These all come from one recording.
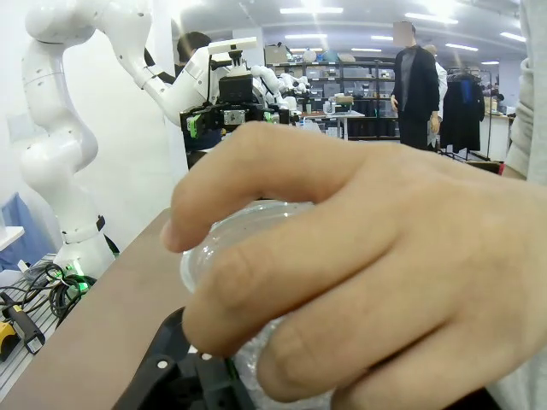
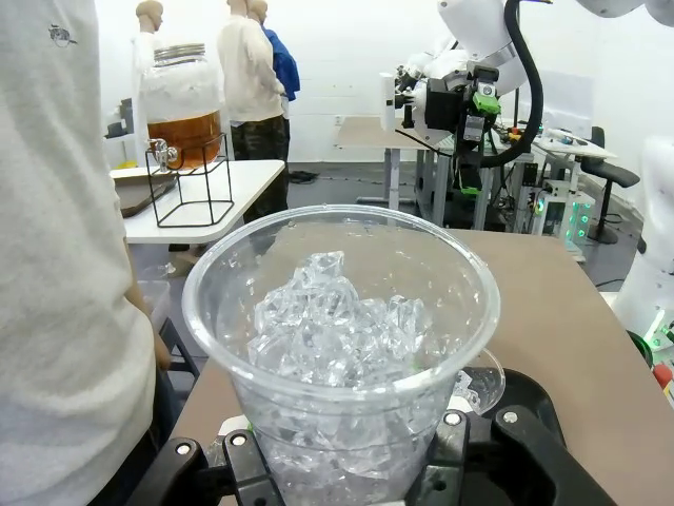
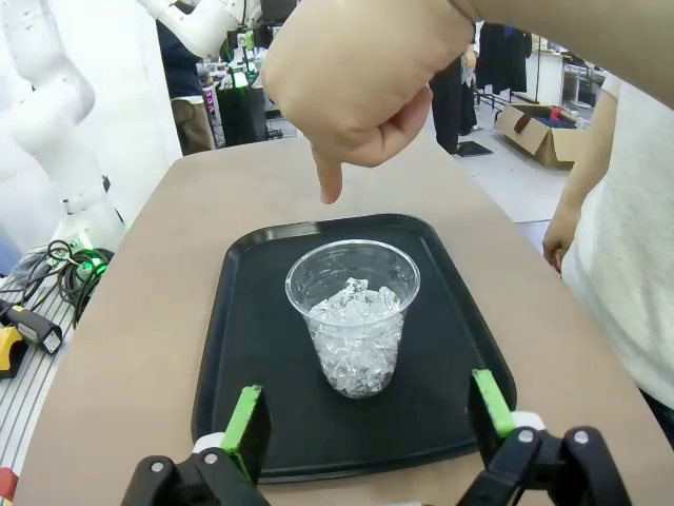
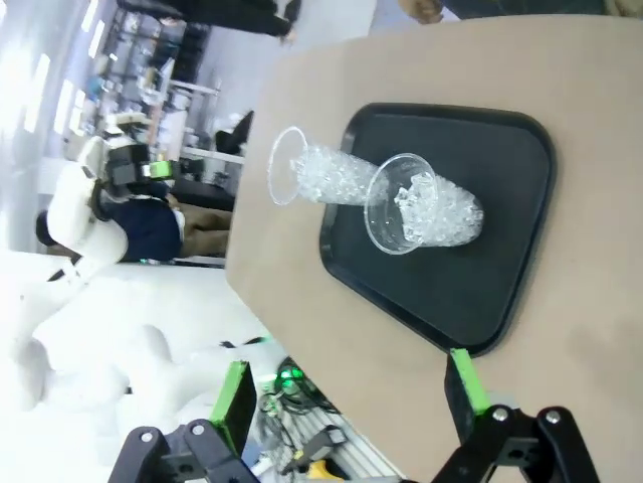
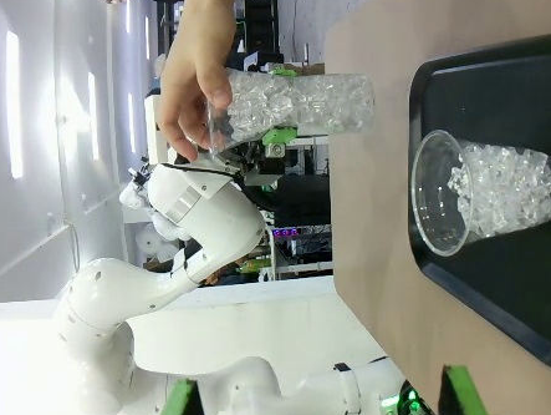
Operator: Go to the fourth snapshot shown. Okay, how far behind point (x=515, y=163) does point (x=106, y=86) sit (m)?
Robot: about 3.31 meters
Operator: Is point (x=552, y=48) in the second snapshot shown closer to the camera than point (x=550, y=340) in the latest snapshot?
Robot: nope
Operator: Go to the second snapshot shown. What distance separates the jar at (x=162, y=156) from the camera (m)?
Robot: about 0.66 meters
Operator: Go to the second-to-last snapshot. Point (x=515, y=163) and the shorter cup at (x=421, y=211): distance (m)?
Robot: about 0.13 meters
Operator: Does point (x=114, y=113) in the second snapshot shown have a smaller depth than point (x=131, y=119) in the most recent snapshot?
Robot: yep
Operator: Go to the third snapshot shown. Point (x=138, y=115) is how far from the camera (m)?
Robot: about 1.63 meters
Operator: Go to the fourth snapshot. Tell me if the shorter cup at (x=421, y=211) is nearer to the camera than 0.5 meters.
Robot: yep
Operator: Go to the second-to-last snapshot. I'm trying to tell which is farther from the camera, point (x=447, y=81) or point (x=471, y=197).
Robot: point (x=447, y=81)
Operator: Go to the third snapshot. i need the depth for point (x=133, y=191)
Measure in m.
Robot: about 1.85 meters
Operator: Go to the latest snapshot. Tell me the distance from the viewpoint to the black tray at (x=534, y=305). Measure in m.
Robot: about 0.40 meters
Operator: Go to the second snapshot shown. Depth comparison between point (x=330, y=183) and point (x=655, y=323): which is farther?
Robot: point (x=330, y=183)
